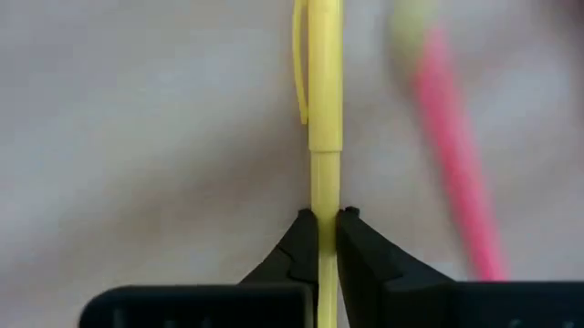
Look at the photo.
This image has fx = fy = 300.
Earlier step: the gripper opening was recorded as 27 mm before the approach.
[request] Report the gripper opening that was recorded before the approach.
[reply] The recorded gripper opening was 27 mm.
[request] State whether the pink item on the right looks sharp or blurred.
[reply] Blurred and out of focus
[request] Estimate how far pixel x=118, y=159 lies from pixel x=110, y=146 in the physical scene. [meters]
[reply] 0.006m
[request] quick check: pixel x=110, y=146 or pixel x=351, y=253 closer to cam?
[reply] Pixel x=351, y=253
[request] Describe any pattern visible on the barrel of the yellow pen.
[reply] The barrel looks plain, with no visible pattern.
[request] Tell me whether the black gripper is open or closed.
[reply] The gripper is closed around the yellow pen.
